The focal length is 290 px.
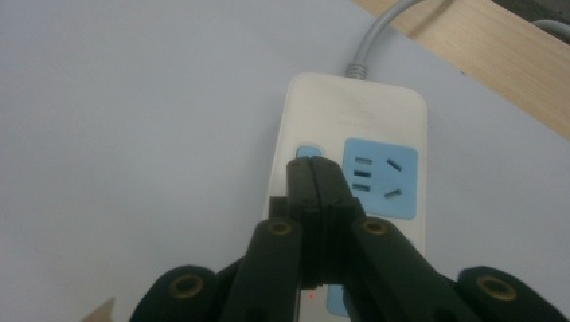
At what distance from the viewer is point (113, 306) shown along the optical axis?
0.14m

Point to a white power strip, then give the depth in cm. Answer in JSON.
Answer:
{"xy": [356, 134], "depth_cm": 14.3}

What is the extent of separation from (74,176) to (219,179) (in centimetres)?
8.0

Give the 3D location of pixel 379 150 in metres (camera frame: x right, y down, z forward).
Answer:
(0.046, -0.005, 0.140)

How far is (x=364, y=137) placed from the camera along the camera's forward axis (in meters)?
0.14

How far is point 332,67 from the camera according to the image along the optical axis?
190 millimetres

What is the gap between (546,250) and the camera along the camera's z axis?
0.519 feet

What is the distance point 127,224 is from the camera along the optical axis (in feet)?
0.50

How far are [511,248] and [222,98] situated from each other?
0.18 metres

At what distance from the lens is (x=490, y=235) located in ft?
0.52

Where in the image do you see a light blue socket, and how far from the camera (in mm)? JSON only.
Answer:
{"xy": [381, 177], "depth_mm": 136}

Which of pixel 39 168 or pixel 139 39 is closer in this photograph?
pixel 39 168

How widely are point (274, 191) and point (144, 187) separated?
82 millimetres

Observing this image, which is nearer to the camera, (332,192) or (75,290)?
(332,192)

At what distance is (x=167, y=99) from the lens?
177 mm

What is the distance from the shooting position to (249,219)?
0.514 ft

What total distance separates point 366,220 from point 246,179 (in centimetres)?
9.9

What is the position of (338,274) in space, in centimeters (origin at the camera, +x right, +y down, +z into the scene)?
(1.5, 3.1, 8.0)

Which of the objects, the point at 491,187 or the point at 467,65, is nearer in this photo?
the point at 491,187

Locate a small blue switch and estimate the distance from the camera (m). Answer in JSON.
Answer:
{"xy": [305, 152], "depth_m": 0.139}
